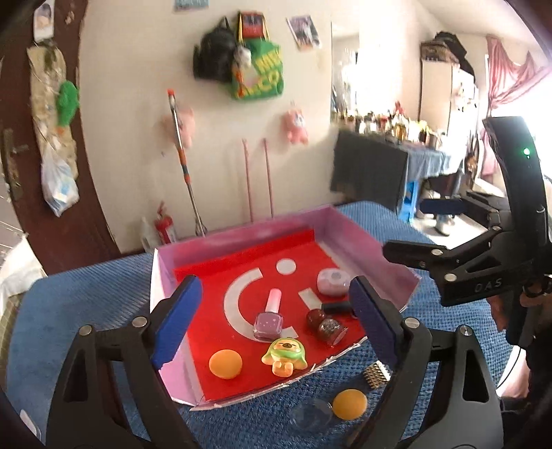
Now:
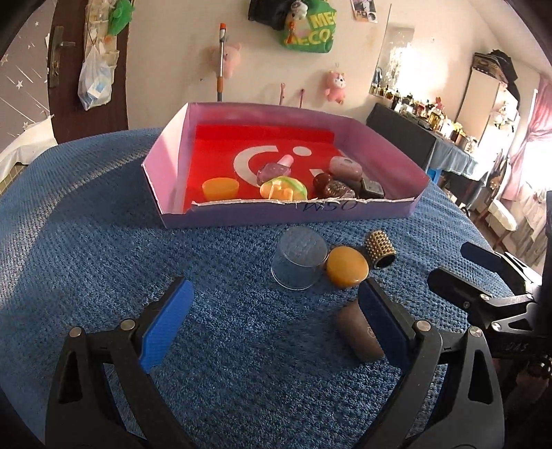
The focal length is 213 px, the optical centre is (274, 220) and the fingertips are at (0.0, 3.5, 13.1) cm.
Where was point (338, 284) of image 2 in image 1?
[345, 419]
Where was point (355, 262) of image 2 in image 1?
[356, 402]
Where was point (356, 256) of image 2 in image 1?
[356, 395]
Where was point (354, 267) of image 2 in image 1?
[355, 406]
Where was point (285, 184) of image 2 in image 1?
[284, 359]
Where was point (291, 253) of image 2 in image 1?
[300, 424]
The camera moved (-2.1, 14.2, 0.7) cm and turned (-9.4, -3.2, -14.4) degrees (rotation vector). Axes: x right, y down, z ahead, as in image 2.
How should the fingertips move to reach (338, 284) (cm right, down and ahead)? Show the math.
Match in image 1: (345, 419)
Lens distortion: too large to triangulate
Depth by eye ≈ 15.8 cm
Right of the camera ≈ 5.1 cm
Down from the camera ≈ 5.1 cm
Offset = (right, down, depth) - fingertips = (5.1, 5.1, 15.8) - (0.0, 3.5, 13.1) = (5.1, 1.6, 2.7) cm
Between the fingers? no
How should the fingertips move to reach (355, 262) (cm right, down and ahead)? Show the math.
Match in image 1: (356, 402)
Lens distortion: too large to triangulate
Depth by eye ≈ 16.6 cm
Right of the camera ≈ 6.8 cm
Down from the camera ≈ 3.5 cm
Offset = (right, down, depth) - fingertips = (6.8, 3.5, 16.6) - (0.0, 3.5, 13.1) = (6.8, 0.0, 3.5) cm
Between the fingers? no
